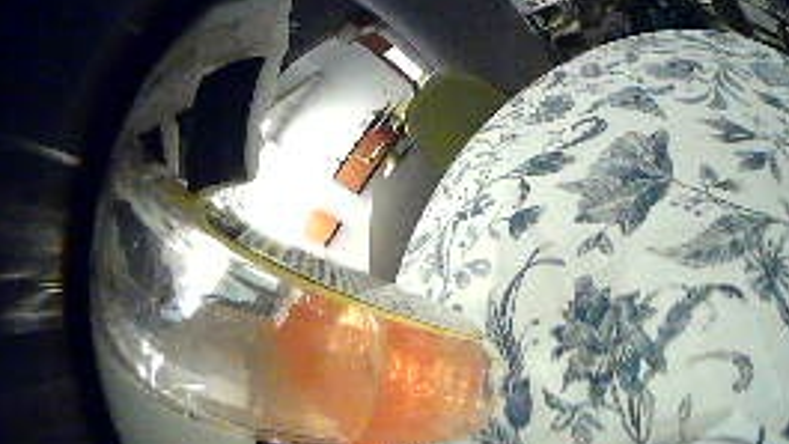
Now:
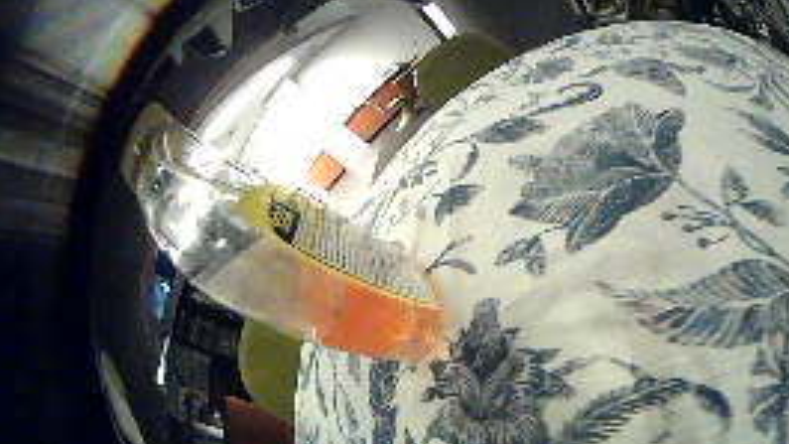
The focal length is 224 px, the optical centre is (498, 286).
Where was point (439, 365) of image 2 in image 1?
[558, 329]
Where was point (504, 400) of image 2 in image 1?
[617, 331]
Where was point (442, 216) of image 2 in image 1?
[517, 233]
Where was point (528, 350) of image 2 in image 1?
[621, 297]
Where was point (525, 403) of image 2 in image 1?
[631, 327]
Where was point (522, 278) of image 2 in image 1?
[600, 258]
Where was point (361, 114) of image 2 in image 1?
[347, 167]
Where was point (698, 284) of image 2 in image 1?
[701, 236]
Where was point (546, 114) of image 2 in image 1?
[571, 148]
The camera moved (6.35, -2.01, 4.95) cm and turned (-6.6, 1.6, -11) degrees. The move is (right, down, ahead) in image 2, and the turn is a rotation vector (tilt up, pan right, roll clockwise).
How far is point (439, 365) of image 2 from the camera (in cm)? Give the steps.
Same point in image 1: (558, 329)
Lens distortion: small
Corrected for the turn = (558, 329) rotated by (6.6, -1.6, 11) degrees = (544, 312)
Shift in x = 544 - 439 = 105 px
Pixels from centre = 544 - 498 = 46 px
Depth = (focal length * move right - pixels from centre * move ahead) / shift = (224 * 6.35 - 46 * 4.95) / 105 = (1422.4 - 227.7) / 105 = 1194.7 / 105 = 11.4 cm
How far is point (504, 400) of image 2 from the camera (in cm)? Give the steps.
Same point in image 1: (617, 331)
Lens distortion: too large to triangulate
Estimated depth: about 8.6 cm
